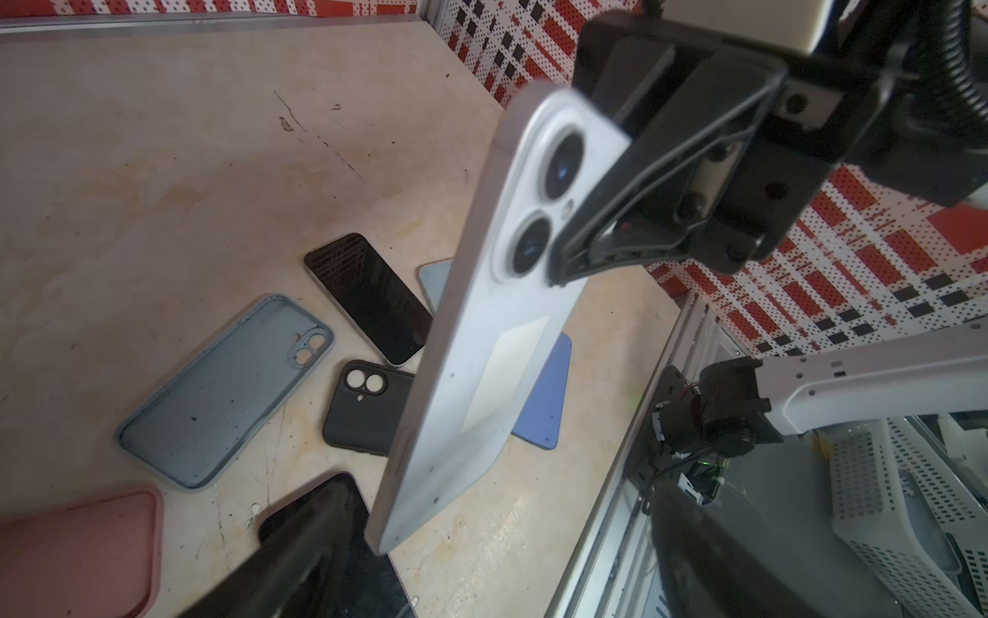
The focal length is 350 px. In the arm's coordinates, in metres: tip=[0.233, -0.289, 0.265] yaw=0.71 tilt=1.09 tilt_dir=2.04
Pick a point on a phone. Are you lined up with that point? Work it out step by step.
Phone: at (481, 343)
Where the gripper would land if it went straight down: (371, 535)
Offset right in the picture: about -0.014 m (measured parallel to the ground, though from here the point appears right of the landing spot)
Offset up in the picture: about 0.034 m
Picture right, in the arm's axes = (cos(yaw), sin(yaw)) = (cos(0.71), sin(0.71)) = (0.758, 0.652)
Picture up, in the arm's axes = (-sin(yaw), cos(yaw)) = (-0.652, 0.758)
Move = offset right * picture right + offset up * picture up = -0.014 * (0.758, 0.652) + 0.034 * (-0.652, 0.758) = (-0.033, 0.017) m
Goal = tip + move = (0.233, -0.289) + (-0.033, 0.017) = (0.200, -0.272) m
Distance to move = sqrt((-0.033)^2 + 0.017^2) = 0.037 m
Lined up (within 0.02 m)? 0.037 >= 0.02, so no
